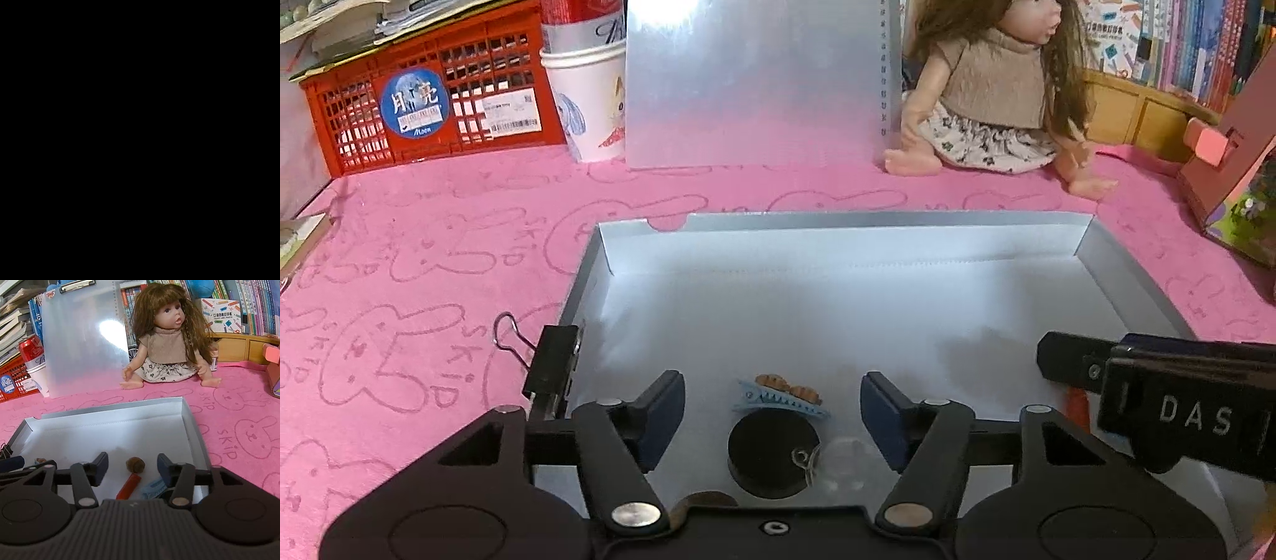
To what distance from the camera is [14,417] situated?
13.60 inches

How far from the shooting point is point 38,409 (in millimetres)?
355

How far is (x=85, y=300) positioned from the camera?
0.308m

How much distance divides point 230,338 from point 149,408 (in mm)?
321

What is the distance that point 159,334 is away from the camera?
0.994 ft

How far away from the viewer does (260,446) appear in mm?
178

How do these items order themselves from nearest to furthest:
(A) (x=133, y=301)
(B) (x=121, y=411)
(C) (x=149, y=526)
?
(C) (x=149, y=526)
(B) (x=121, y=411)
(A) (x=133, y=301)

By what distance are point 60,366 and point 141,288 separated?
287mm

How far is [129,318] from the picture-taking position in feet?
1.102

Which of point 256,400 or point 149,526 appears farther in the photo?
point 256,400

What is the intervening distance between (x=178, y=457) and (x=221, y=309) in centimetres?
38.9

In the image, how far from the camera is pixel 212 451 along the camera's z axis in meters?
0.192

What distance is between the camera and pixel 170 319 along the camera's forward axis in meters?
0.264

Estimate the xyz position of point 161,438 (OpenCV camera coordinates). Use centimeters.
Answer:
(2.9, 2.5, 21.5)

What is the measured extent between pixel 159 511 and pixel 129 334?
1.260 feet

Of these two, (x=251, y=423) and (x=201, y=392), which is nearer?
(x=251, y=423)

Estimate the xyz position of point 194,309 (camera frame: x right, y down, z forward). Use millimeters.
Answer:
(120, -237, 271)

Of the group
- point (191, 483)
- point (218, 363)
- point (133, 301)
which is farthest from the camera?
point (218, 363)

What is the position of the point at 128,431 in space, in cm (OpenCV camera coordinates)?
(-1.7, 1.7, 23.5)

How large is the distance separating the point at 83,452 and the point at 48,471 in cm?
14.4

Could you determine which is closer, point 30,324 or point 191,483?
point 191,483

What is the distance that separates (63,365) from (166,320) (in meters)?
0.268

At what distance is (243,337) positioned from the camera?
33.1 cm
